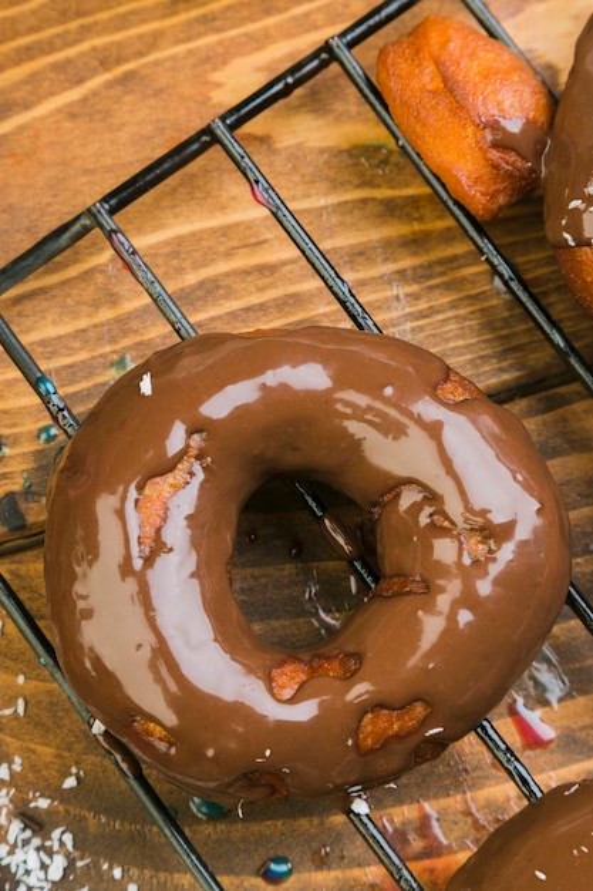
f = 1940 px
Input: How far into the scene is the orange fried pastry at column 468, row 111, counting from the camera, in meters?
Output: ~0.348 m
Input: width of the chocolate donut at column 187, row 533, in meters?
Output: ~0.089 m
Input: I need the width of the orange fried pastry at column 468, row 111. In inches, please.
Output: ~1.0 in
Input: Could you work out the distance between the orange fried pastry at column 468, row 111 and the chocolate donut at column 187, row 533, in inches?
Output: ~3.6 in
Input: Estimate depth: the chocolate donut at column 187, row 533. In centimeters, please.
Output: ~32.9 cm
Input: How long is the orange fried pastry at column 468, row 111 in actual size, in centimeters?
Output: ~3.6 cm
